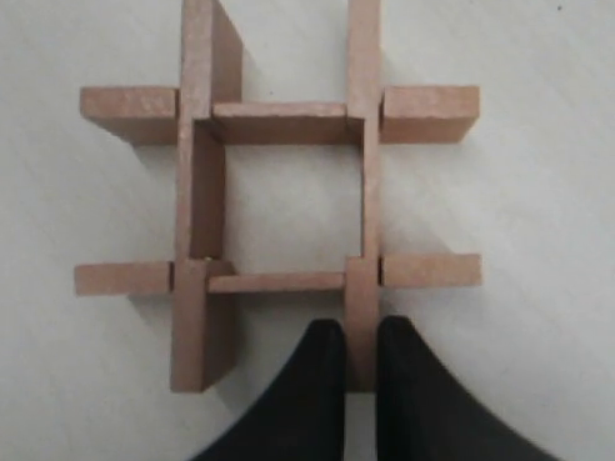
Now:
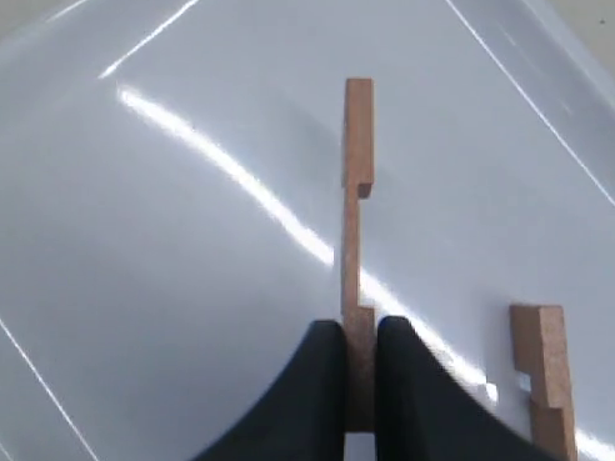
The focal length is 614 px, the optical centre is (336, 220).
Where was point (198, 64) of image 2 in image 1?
out of view
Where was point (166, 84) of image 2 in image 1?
out of view
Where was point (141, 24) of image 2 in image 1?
out of view
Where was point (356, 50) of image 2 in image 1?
out of view
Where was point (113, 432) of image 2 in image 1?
out of view
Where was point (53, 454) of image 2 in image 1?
out of view
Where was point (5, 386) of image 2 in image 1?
out of view
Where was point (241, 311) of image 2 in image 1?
out of view
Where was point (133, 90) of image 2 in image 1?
out of view
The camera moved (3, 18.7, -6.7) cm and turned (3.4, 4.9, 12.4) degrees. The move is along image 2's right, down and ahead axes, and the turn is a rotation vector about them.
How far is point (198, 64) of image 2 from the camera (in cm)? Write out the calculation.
Same point in image 1: out of view, so can't triangulate
Estimated depth ~ 18.6 cm
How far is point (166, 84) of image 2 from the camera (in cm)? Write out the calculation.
Same point in image 1: out of view, so can't triangulate
Estimated depth ~ 18.4 cm
